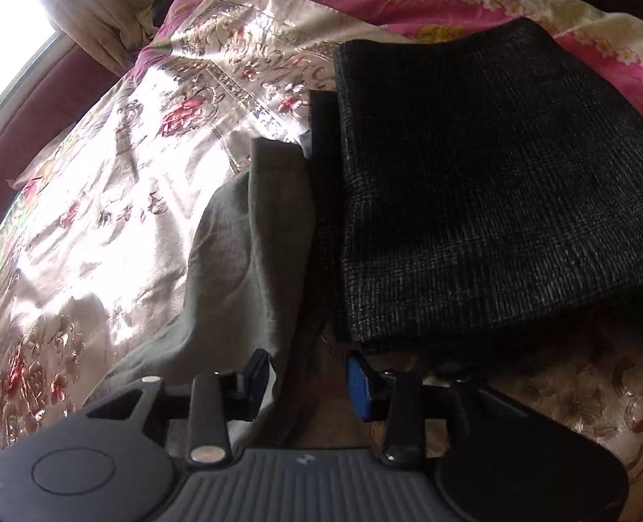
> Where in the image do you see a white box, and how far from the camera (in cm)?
Can't see any white box.
> how far away is the folded black knit garment at <487, 171> from point <55, 371>
Report lengths in cm. Leave out the unit.
46.1
